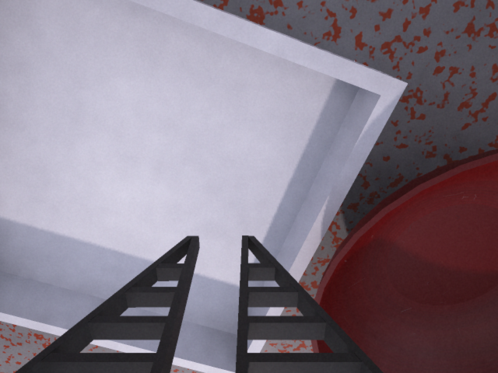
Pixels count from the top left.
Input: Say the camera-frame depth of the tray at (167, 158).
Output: 0.186 m
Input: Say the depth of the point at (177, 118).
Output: 0.176 m
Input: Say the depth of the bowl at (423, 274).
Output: 0.215 m
